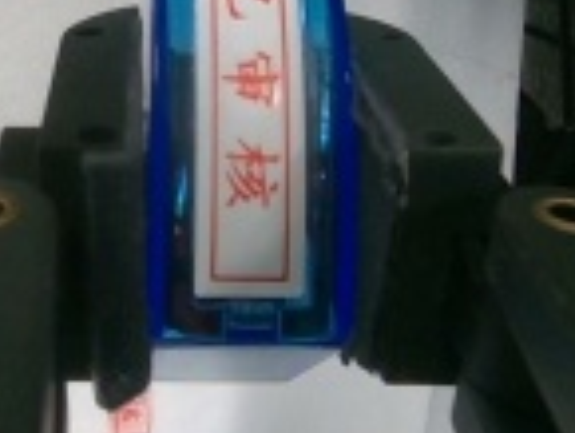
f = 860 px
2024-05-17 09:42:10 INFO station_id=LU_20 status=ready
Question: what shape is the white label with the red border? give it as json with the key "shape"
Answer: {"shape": "rectangle"}

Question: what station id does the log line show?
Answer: the station id is LU_20.

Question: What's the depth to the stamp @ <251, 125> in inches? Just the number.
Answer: 3.8

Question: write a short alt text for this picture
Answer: a shiny blue object with a labelled front sits between two dark gripper jaws.

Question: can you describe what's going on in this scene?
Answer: a dark gripper has its two jaws on either side of a glossy blue object, which has a white sticker with red chinese characters on it. behind it is a pale surface, with some dark stuff at the right edge.

